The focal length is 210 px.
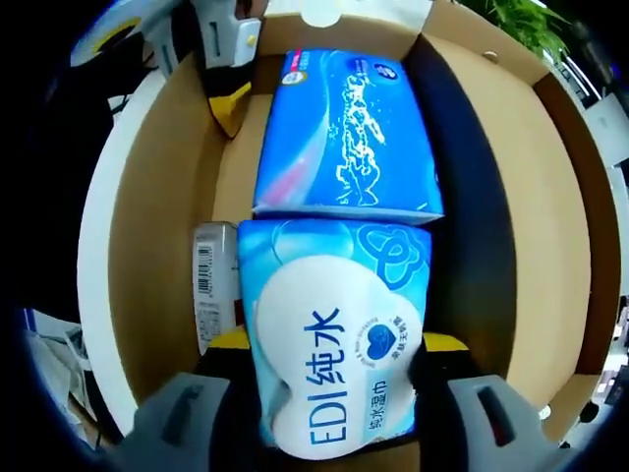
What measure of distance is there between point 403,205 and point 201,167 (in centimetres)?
13.0

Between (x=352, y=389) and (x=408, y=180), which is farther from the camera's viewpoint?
(x=408, y=180)

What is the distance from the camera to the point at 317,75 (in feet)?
0.32

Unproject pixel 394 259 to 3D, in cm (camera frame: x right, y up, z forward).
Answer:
(2.7, -0.8, 8.1)

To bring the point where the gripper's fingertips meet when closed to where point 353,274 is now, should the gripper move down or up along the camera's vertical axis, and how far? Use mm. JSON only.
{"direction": "up", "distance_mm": 42}

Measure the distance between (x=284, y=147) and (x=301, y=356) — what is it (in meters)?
0.09

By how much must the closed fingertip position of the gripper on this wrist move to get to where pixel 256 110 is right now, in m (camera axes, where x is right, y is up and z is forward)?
(-0.078, 0.173, 0.027)

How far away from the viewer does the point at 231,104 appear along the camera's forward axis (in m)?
0.11

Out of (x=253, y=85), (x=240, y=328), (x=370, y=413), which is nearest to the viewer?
(x=370, y=413)

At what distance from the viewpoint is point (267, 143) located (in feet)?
0.30

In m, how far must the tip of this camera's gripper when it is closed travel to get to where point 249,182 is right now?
0.12

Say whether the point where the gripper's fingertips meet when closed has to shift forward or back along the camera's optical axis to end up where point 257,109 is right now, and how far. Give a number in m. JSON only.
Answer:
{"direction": "forward", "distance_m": 0.028}

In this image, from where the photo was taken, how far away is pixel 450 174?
0.304ft

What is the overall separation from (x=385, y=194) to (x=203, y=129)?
0.417 ft

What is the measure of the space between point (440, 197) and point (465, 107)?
52 mm

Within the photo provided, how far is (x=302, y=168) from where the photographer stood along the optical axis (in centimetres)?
8.8

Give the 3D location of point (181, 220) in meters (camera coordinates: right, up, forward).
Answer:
(-0.087, 0.011, 0.100)

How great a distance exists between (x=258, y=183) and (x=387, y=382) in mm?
105

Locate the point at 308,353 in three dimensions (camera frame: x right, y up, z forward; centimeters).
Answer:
(-0.8, -4.2, 6.8)

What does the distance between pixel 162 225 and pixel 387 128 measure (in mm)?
129

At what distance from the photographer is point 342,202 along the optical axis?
0.289 ft

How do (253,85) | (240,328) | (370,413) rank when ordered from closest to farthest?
(370,413) < (240,328) < (253,85)

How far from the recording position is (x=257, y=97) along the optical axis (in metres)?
0.16

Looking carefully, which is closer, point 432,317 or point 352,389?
point 352,389

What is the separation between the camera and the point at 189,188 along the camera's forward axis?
10.6 cm

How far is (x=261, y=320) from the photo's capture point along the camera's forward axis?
70 mm

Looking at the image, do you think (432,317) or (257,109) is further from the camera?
(257,109)
